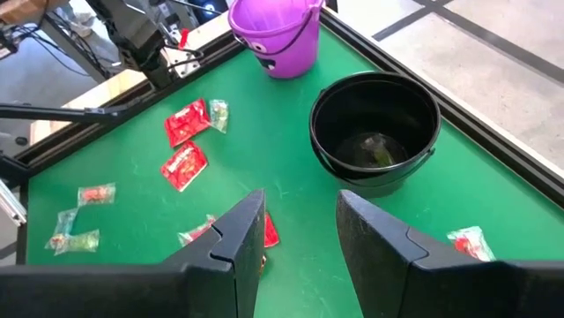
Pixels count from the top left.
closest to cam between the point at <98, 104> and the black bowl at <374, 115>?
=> the black bowl at <374, 115>
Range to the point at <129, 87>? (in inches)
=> 27.0 in
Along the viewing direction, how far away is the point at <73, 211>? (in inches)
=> 20.7 in
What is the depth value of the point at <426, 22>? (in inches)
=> 67.6 in
